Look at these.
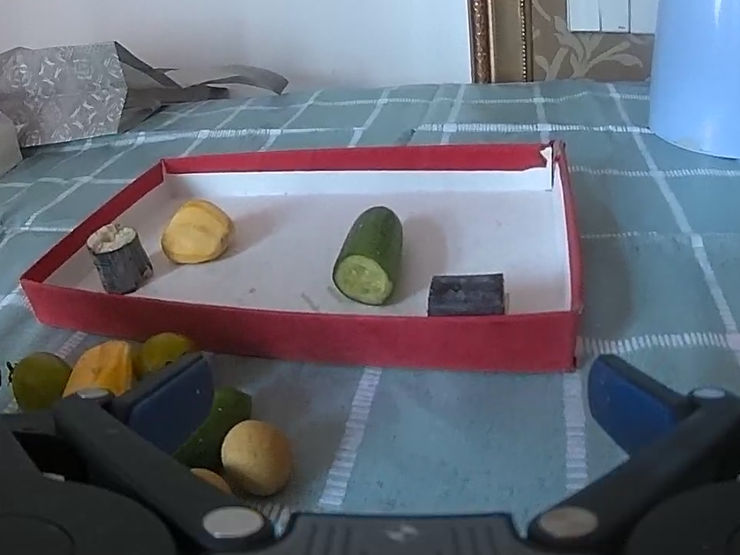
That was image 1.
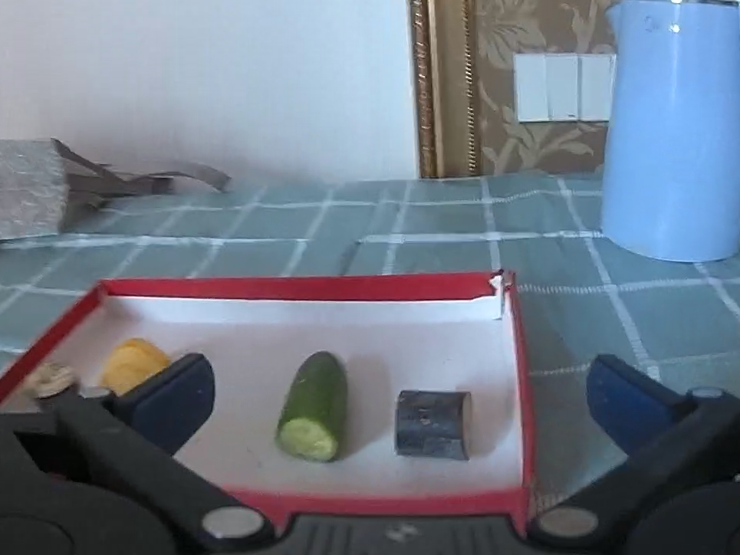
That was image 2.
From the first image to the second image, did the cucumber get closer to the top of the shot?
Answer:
No
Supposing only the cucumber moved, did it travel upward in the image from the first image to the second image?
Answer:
No
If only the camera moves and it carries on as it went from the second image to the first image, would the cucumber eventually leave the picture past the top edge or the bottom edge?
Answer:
The top edge
